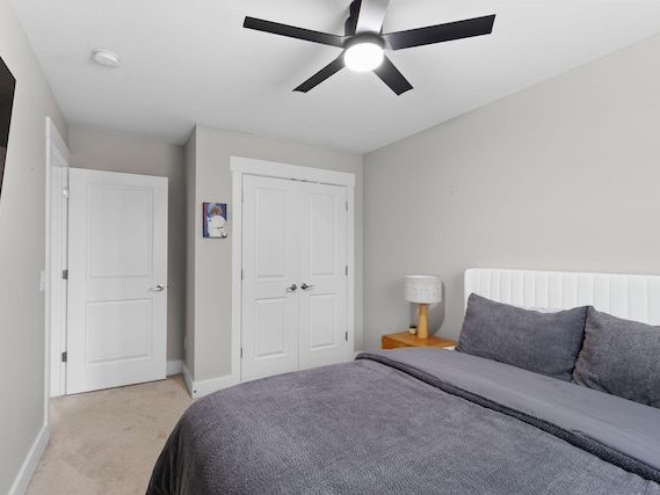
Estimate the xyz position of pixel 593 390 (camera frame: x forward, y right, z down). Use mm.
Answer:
(1728, 1233, 669)

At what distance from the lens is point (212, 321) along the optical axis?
3331 millimetres

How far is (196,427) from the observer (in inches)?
57.1

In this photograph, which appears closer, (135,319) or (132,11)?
(132,11)

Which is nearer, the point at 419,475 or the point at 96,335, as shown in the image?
the point at 419,475

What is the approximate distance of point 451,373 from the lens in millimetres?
1826

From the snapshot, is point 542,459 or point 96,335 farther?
point 96,335

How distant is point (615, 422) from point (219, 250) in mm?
2966

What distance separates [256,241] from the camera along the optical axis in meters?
3.58

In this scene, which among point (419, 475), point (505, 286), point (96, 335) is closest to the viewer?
point (419, 475)

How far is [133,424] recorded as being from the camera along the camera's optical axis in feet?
8.78

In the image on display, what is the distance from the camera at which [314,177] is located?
3.93 m

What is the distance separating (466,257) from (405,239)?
0.75 metres

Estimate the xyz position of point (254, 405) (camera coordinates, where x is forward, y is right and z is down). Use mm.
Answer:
(1515, -318, 664)

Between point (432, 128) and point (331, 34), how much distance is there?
71.4 inches

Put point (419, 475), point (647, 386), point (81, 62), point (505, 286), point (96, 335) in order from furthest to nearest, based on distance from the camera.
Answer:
point (96, 335) → point (505, 286) → point (81, 62) → point (647, 386) → point (419, 475)

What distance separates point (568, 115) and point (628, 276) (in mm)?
1079

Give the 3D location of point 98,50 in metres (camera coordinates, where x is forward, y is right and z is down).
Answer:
(2.09, -1.36, -1.16)

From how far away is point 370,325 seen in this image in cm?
418

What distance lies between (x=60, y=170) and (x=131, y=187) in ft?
1.87

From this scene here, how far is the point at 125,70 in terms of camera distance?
2.31 meters

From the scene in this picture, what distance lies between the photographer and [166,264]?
363 cm

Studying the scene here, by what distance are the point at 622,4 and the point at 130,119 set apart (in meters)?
3.45
